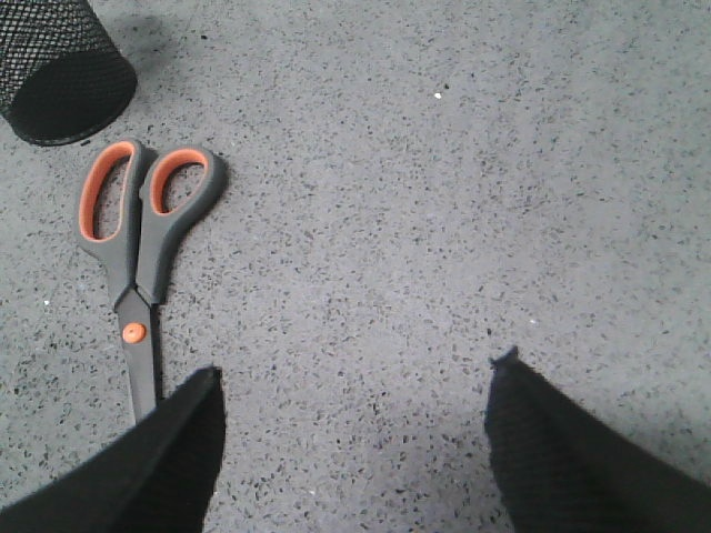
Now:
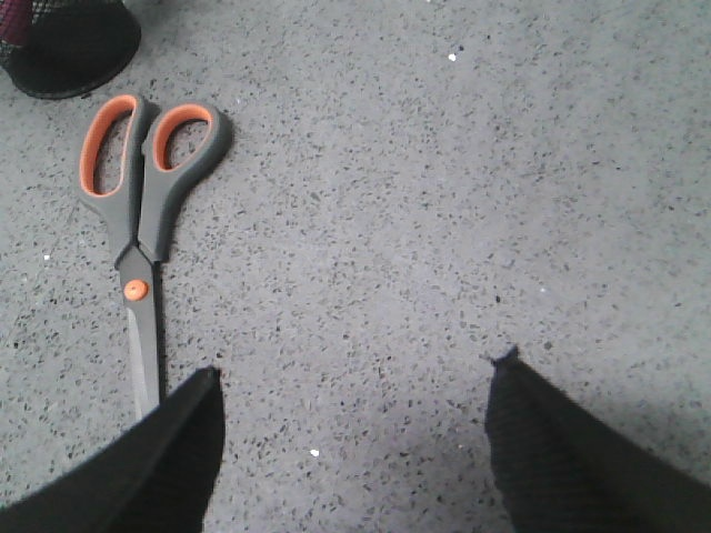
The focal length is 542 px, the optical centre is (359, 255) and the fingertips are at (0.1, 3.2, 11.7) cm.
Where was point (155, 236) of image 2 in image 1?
[153, 278]
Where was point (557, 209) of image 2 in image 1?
[544, 240]
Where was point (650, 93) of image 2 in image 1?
[630, 125]
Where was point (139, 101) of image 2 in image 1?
[136, 147]
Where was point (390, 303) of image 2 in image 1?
[383, 338]
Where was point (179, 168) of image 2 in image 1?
[176, 210]
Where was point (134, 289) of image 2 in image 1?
[133, 332]
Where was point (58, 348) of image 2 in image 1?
[58, 392]
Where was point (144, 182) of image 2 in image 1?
[142, 226]
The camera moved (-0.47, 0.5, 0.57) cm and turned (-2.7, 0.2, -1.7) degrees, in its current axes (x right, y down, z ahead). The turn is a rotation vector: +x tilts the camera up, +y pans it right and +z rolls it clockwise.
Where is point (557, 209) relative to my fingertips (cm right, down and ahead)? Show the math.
In image 1: (544, 240)
Lens distortion: small
Corrected for the turn = (544, 240) rotated by (2.7, -0.2, 1.7) degrees = (543, 220)
Shift in x = 543 - 557 = -14 px
Pixels from centre = 543 - 359 = 184 px
Depth = (focal length · move right - pixels from centre · move ahead) / shift = (542 · (-0.47) - 184 · 0.57) / (-14) = (-254.74 - 104.88) / (-14) = -359.62 / (-14) = 25.7 cm
Right of the camera = (x - centre x) · depth / focal length = (557 - 359) · 25.7 / 542 = 9.4 cm
Down from the camera = (y - centre y) · depth / focal length = (209 - 255) · 25.7 / 542 = -2.2 cm
Offset = (right, down, depth) - fingertips = (9.4, -2.2, 25.7) - (0.1, 3.2, 11.7) = (9.3, -5.4, 14.0) cm
Between the fingers? no
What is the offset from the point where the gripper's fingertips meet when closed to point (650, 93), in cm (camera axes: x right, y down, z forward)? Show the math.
In image 1: (630, 125)
Lens distortion: small
Corrected for the turn = (630, 125) rotated by (2.7, -0.2, 1.7) degrees = (635, 106)
Shift in x = 635 - 650 = -15 px
Pixels from centre = 635 - 359 = 276 px
Depth = (focal length · move right - pixels from centre · move ahead) / shift = (542 · (-0.47) - 276 · 0.57) / (-15) = (-254.74 - 157.32) / (-15) = -412.06 / (-15) = 27.5 cm
Right of the camera ≈ 14.6 cm
Down from the camera ≈ -8.1 cm
Offset = (right, down, depth) - fingertips = (14.6, -8.1, 27.5) - (0.1, 3.2, 11.7) = (14.5, -11.3, 15.8) cm
Between the fingers? no
